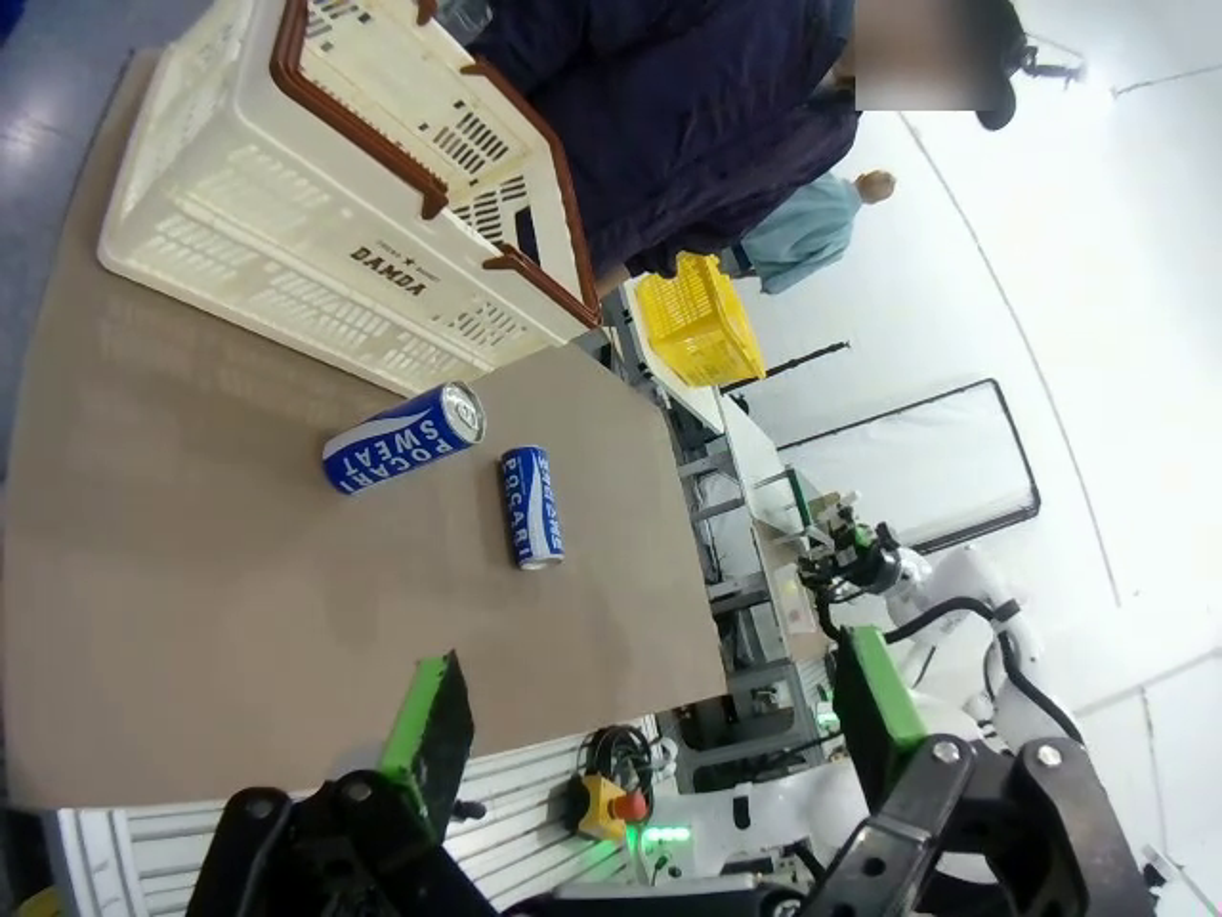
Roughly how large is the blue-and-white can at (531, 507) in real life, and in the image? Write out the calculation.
Real size ≈ 13.5 cm
Opposite edges: (521, 448), (541, 567)
Size in pixels = √((541 − 521)² + (567 − 448)²) = 121 px
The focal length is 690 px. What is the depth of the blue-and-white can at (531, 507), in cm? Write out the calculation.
Depth = focal length × real size ÷ size in pixels = 690 × 13.5 ÷ 121 = 77.0 cm
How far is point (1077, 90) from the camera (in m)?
3.866
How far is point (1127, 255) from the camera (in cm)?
368.6
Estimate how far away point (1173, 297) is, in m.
3.497
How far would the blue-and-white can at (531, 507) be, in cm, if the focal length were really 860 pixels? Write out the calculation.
Depth = focal length × real size ÷ size in pixels = 860 × 13.5 ÷ 121 = 96.0 cm
